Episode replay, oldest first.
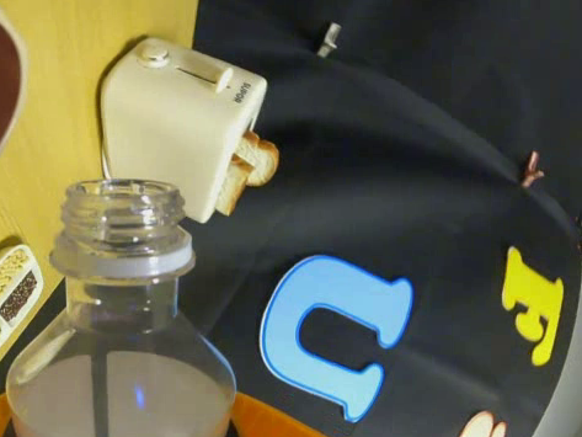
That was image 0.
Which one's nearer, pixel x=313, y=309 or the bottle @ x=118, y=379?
The bottle @ x=118, y=379
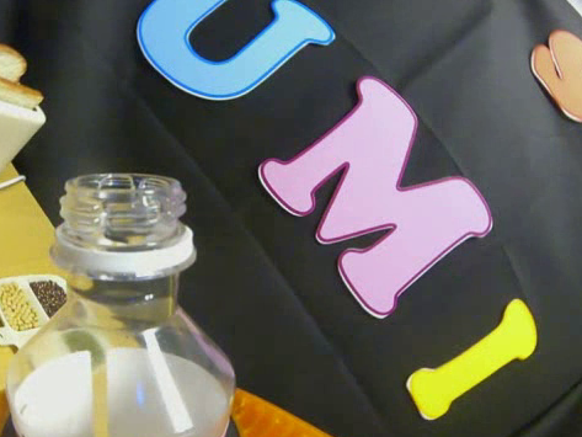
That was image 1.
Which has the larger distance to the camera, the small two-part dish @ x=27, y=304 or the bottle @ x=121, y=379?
The small two-part dish
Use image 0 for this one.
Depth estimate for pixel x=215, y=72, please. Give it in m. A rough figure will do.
Approx. 0.40 m
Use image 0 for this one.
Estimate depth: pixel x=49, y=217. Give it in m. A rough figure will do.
Approx. 0.42 m
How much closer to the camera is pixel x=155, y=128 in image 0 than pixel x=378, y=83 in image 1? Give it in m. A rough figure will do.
0.27 m
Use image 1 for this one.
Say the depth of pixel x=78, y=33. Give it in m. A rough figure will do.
Approx. 0.63 m
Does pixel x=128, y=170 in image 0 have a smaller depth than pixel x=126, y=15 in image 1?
Yes
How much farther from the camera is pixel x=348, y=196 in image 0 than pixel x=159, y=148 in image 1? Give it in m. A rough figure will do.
0.24 m
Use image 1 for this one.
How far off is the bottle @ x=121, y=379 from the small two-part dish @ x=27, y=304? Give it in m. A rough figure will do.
Approx. 0.40 m
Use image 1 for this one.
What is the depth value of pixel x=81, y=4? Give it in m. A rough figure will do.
Approx. 0.63 m
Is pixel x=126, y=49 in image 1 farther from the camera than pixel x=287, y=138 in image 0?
No
